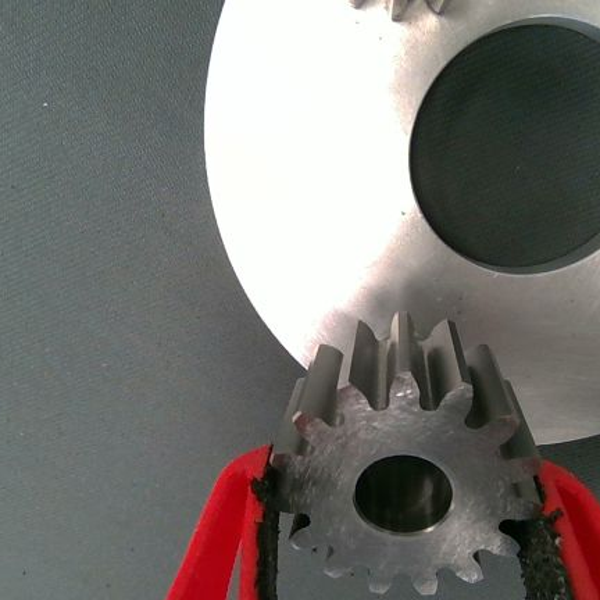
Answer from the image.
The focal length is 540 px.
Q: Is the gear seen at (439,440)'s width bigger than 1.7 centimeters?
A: yes
